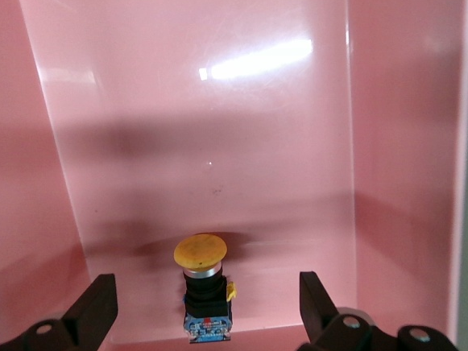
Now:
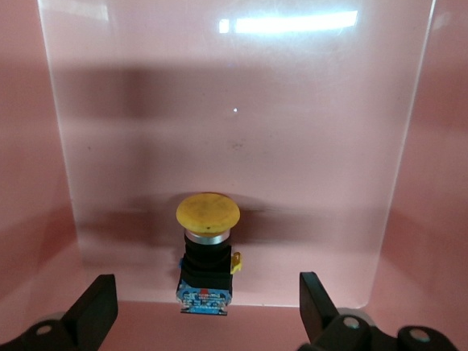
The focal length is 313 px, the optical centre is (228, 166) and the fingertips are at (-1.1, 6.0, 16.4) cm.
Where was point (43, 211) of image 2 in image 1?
[57, 253]
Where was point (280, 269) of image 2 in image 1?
[274, 291]
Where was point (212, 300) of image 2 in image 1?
[215, 328]
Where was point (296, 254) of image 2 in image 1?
[284, 276]
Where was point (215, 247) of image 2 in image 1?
[211, 279]
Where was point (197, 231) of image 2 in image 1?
[192, 267]
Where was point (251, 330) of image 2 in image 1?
out of view
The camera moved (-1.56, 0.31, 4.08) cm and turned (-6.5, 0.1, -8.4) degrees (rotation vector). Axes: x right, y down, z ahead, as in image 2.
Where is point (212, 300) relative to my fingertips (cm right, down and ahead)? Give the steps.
In image 1: (215, 328)
Lens distortion: small
With the camera's turn undone = (215, 328) rotated by (6.5, -0.1, 8.4) degrees = (195, 282)
Disparity in y = 282 - 300 = -18 px
Pixels from centre = 282 - 166 = 116 px
Depth = (focal length * move down - pixels from centre * move ahead) / disparity = (313 * 0.31 - 116 * 4.08) / (-18) = (97.03 - 473.28) / (-18) = -376.25 / (-18) = 20.9 cm
Right of the camera = (x - centre x) * depth / focal length = (212 - 228) * 20.9 / 313 = -1.1 cm
Down from the camera = (y - centre y) * depth / focal length = (300 - 166) * 20.9 / 313 = 8.9 cm
From the fingertips = (right, down, depth) - fingertips = (-1.1, 8.9, 20.9) - (-1.1, 6.0, 16.4) = (0.0, 2.9, 4.5) cm
Would the fingertips close on that exact spot? no
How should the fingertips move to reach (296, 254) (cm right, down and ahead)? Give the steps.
In image 1: (284, 276)
Lens distortion: small
With the camera's turn undone = (284, 276) rotated by (6.5, -0.1, 8.4) degrees = (268, 244)
Disparity in x = 268 - 296 = -28 px
Pixels from centre = 268 - 228 = 40 px
Depth = (focal length * move right - pixels from centre * move ahead) / disparity = (313 * (-1.56) - 40 * 4.08) / (-28) = (-488.28 - 163.2) / (-28) = -651.48 / (-28) = 23.3 cm
Right of the camera = (x - centre x) * depth / focal length = (296 - 228) * 23.3 / 313 = 5.1 cm
Down from the camera = (y - centre y) * depth / focal length = (254 - 166) * 23.3 / 313 = 6.6 cm
From the fingertips = (right, down, depth) - fingertips = (5.1, 6.6, 23.3) - (-1.1, 6.0, 16.4) = (6.2, 0.6, 6.9) cm
Would the fingertips close on that exact spot? no
